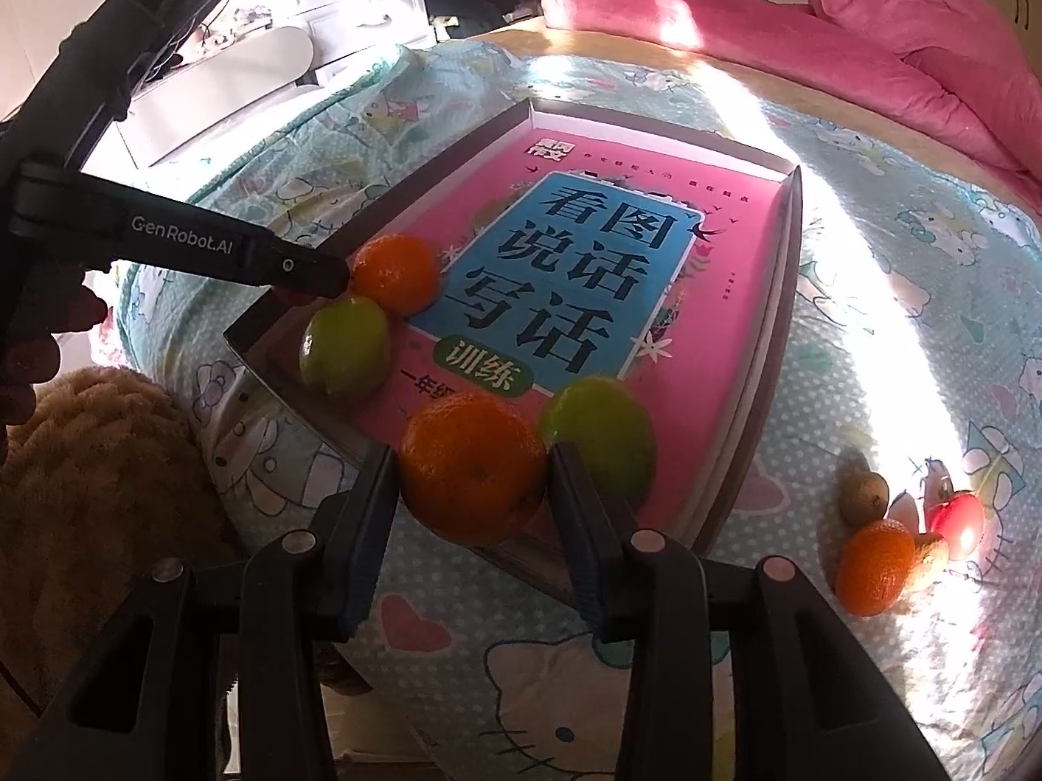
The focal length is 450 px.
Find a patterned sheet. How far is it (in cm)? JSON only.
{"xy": [523, 675], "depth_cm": 12.5}
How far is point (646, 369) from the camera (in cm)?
19.0
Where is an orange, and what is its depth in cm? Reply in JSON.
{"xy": [470, 453], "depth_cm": 10.5}
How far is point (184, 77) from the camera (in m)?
0.789
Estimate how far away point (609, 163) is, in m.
0.307
